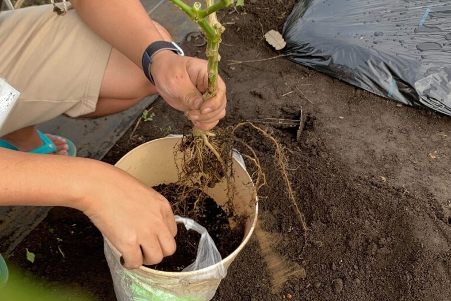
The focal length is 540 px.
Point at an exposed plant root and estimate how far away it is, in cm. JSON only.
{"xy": [218, 168], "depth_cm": 87.3}
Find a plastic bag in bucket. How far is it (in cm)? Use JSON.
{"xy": [168, 288], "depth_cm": 73.8}
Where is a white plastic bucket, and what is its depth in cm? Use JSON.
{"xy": [175, 287], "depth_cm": 73.7}
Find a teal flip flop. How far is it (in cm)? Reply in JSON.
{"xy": [42, 148], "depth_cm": 105.2}
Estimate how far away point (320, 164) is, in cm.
108.4
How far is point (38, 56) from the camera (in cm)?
92.1
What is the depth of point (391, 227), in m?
0.97
